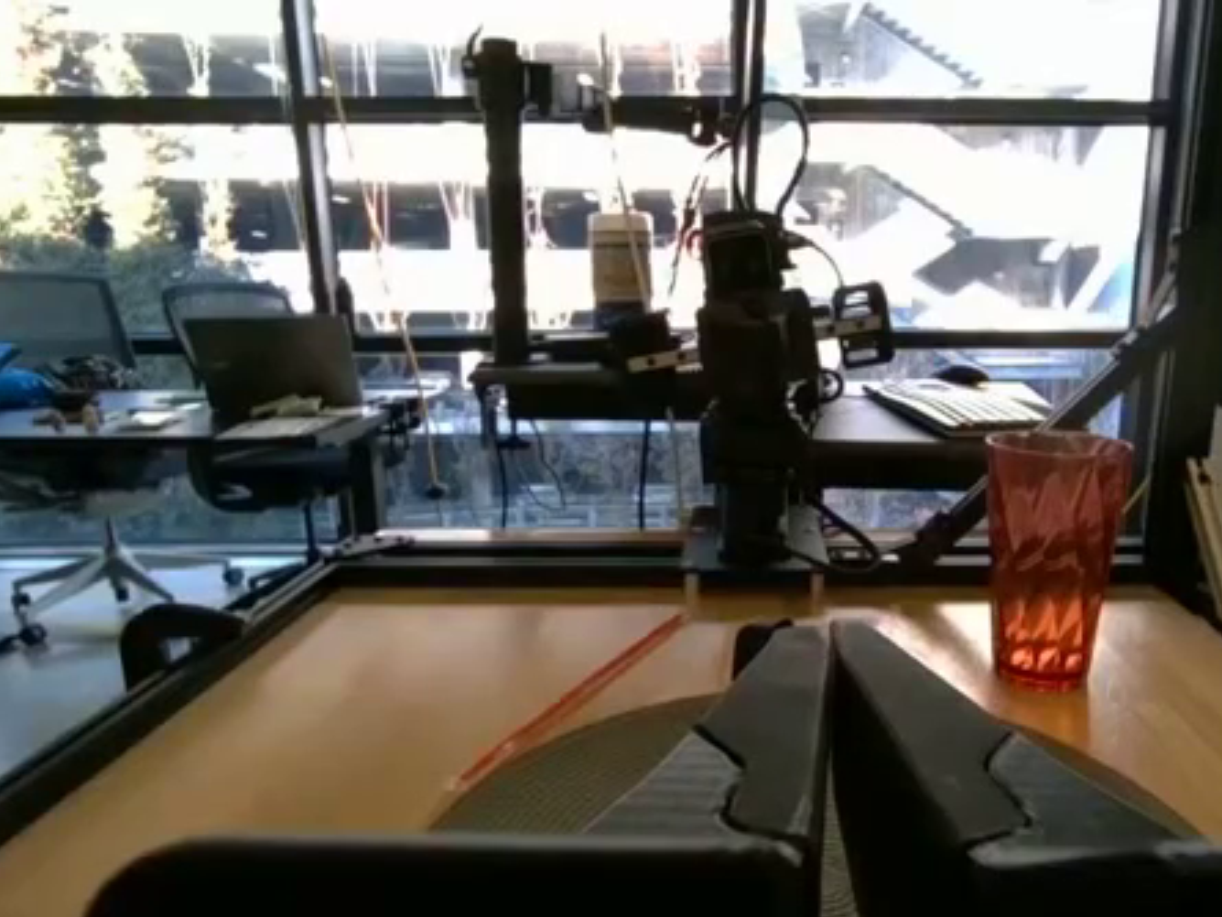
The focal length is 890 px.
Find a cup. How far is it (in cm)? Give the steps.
Position in the image: (1055, 470)
Opposite edges: (1058, 432), (1058, 690)
Apparent span = 690 − 432 = 258 px
True span ≈ 17.6 cm
Distance = focal length × true span ÷ apparent span = 890 × 17.6 ÷ 258 = 60.7 cm
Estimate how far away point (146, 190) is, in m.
3.104
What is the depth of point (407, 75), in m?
3.021
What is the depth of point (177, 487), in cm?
305.9
